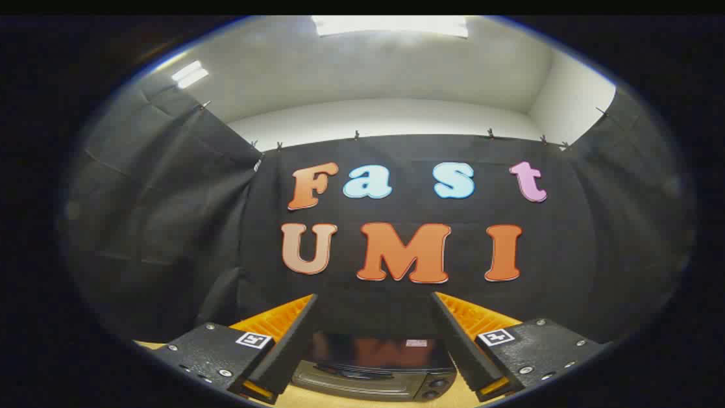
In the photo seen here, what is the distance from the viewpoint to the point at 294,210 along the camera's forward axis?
3.322ft

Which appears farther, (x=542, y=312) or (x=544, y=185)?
(x=544, y=185)

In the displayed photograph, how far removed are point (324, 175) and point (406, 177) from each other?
407 mm

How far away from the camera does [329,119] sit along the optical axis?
145.8 cm

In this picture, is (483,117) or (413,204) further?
(483,117)

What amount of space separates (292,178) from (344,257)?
0.563 meters

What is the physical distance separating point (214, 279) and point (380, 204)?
0.991 meters

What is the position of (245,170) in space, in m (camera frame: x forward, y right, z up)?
(1.100, -0.687, 0.238)

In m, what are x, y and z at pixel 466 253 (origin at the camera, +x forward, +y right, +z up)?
(0.737, 0.407, -0.213)

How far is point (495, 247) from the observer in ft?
2.342

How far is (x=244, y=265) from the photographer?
0.977 meters

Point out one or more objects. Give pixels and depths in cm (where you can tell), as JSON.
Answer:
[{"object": "toaster oven", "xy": [377, 367], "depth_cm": 37.2}, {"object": "worktop", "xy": [356, 405]}]

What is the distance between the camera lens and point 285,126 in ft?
4.938

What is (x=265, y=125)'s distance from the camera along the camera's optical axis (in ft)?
5.134

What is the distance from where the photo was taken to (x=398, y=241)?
2.698ft

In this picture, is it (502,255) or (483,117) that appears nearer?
(502,255)

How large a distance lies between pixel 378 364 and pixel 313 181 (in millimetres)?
935

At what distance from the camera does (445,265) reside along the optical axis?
0.741 meters
